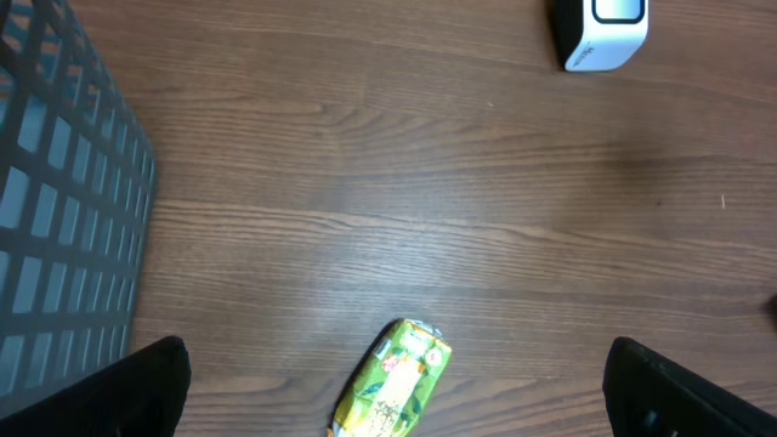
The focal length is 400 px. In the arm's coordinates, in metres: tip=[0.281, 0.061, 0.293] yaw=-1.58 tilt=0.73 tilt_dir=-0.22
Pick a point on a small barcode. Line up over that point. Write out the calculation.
Small barcode: pixel (381, 350)
Where the gripper would land: (330, 329)
Offset right in the image ≈ 0.045 m
Offset up in the image ≈ -0.018 m
Image right, in the arm's axes = (cos(yaw), sin(yaw)) = (cos(-1.58), sin(-1.58)) = (-0.009, -1.000)
Image up, in the arm's axes = (-sin(yaw), cos(yaw)) = (1.000, -0.009)
Move = offset right × image right + offset up × image up = 0.045 × (-0.009, -1.000) + (-0.018) × (1.000, -0.009) = (-0.018, -0.045) m
Goal = tip + move = (0.281, 0.061) + (-0.018, -0.045) = (0.263, 0.016) m
Distance to move = √((-0.018)² + (-0.045)²) = 0.048 m
Lined up already (within 0.02 m)? 0.048 ≥ 0.02, so no
